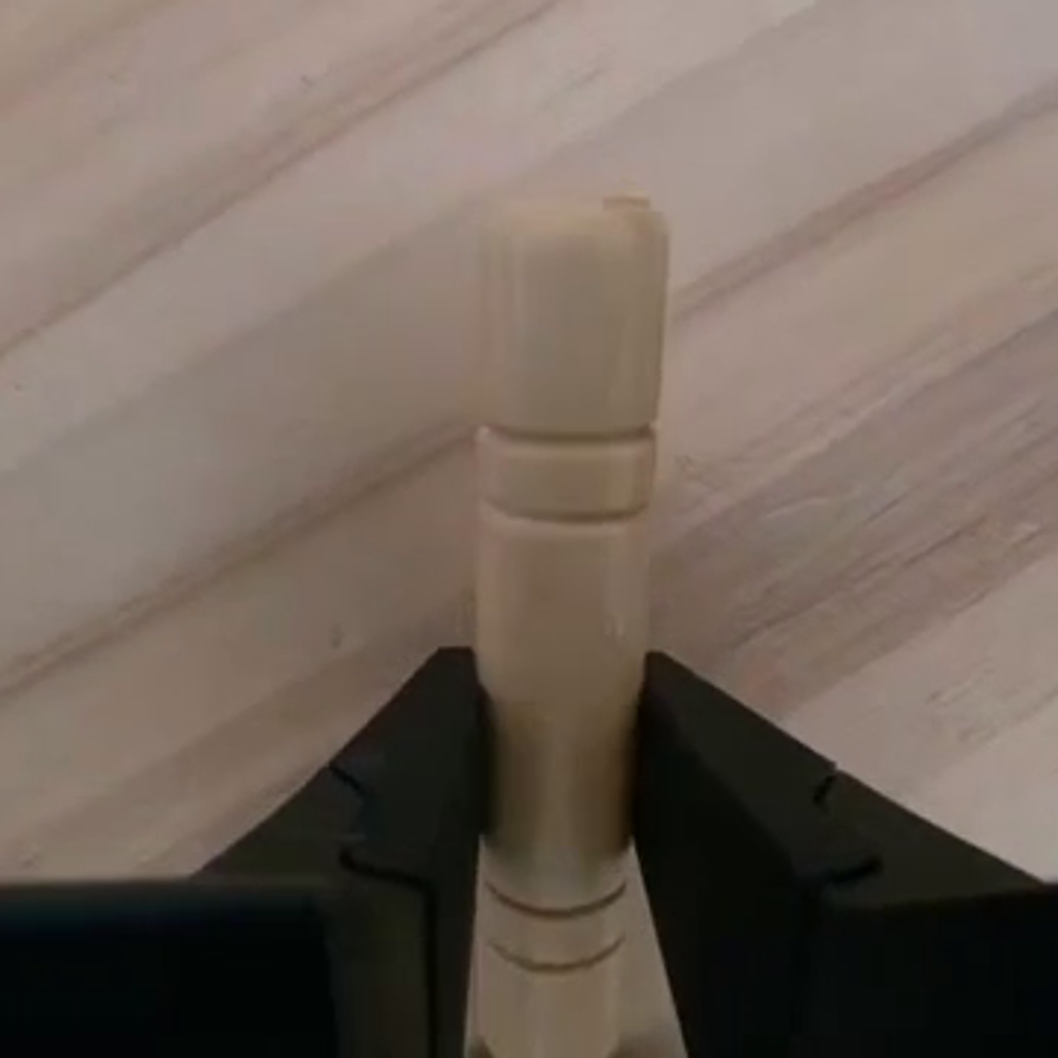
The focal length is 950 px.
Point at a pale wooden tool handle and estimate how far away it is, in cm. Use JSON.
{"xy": [565, 592], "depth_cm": 8.9}
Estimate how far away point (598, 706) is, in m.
0.093
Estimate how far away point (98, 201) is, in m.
0.099
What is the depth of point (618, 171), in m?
0.107
